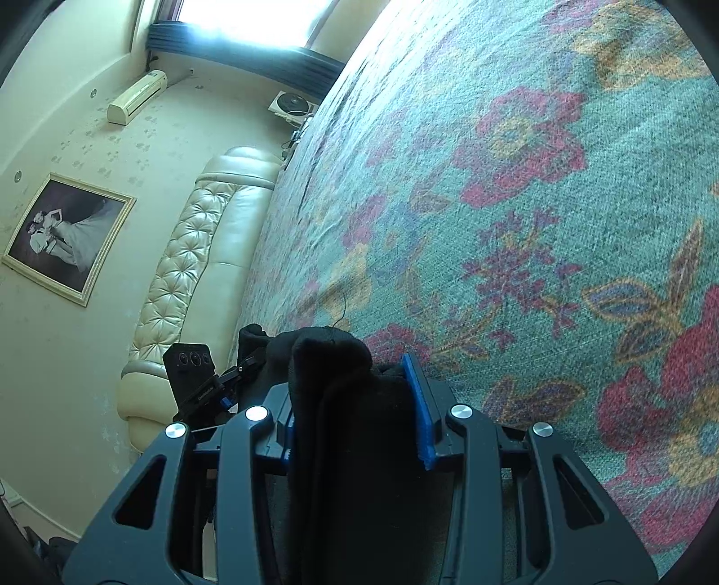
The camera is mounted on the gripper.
Find the depth of the point at [325, 74]. (Unit: inches) Round it.
Answer: 86 in
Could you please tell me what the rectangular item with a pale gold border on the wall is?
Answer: A framed picture
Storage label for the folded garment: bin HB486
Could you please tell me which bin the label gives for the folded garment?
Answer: The label gives bin HB486 for the folded garment.
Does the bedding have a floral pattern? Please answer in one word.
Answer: Yes
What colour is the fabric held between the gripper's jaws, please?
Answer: Black
The point at [578, 319] vs the point at [358, 326]: is the first one nearer the camera? Write 1 for yes and 0 for no.
Answer: 1
How far are the cream tufted leather headboard seen at [189, 279] and the point at [253, 173] from each other in inches? Round it.
Answer: 33 in
Is the point at [295, 78] at a shallower depth than the cream tufted leather headboard seen at [189, 279]? Write 1 for yes and 0 for no.
Answer: 0
